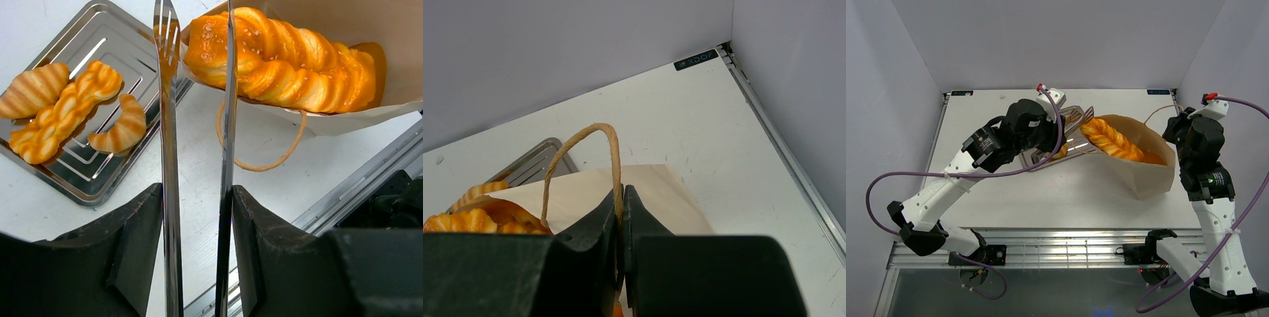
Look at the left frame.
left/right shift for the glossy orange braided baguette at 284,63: right: 7.8 cm
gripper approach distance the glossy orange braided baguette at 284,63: 14.6 cm
